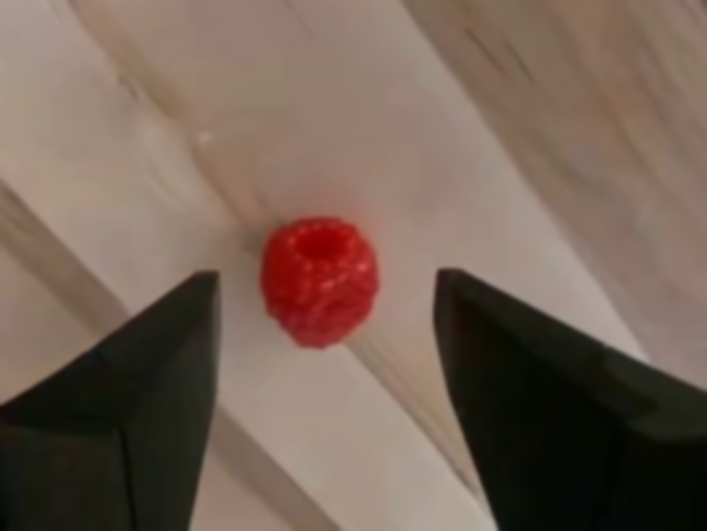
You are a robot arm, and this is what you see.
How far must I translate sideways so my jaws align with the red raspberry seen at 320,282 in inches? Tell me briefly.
Probably 0.1 inches left.
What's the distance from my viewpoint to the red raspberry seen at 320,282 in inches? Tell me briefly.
About 4.6 inches.
